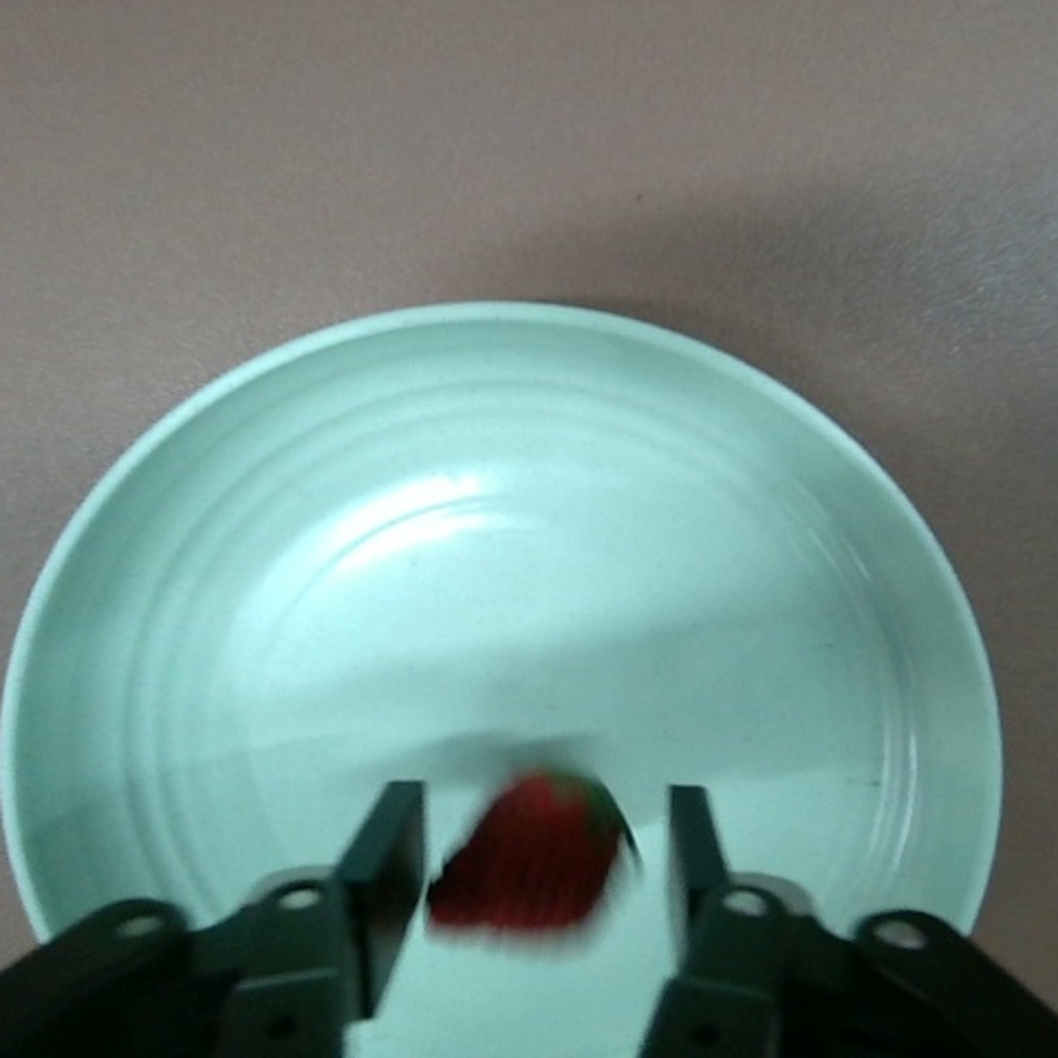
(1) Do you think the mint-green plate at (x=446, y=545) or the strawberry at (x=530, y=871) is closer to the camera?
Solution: strawberry
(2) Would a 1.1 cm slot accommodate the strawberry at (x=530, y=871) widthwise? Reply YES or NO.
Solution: NO
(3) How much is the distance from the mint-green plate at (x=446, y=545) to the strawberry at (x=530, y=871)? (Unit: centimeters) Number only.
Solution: 6.9
